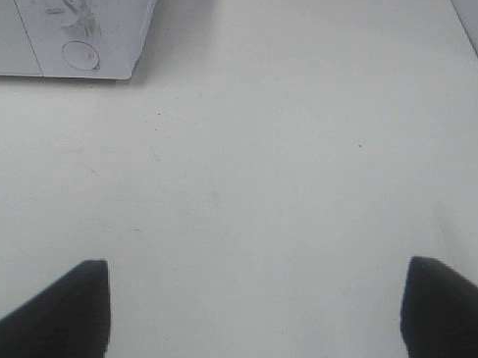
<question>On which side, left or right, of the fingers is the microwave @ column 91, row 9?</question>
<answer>From what I can see, left.</answer>
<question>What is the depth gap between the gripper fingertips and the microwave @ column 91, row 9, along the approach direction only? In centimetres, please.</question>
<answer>Still 38.0 centimetres.</answer>
